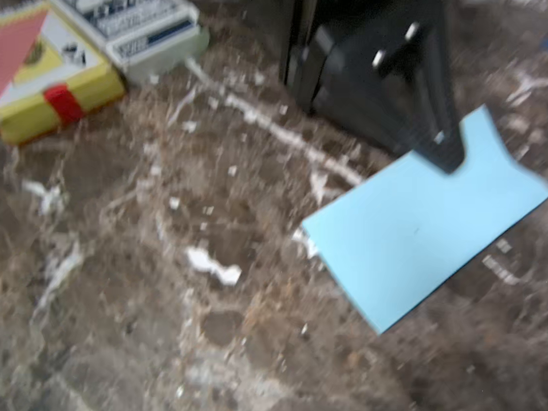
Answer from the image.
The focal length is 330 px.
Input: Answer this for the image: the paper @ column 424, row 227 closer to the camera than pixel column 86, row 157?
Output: Yes
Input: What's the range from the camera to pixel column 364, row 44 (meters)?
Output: 0.151m.
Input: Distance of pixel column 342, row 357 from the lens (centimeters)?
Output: Approximately 12.8cm.
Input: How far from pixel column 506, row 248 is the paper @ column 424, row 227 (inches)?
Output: That's roughly 1.6in.
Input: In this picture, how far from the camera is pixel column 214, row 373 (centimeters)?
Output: It's about 13.4cm away.
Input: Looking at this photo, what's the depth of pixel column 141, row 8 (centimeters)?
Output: Depth: 27.0cm.
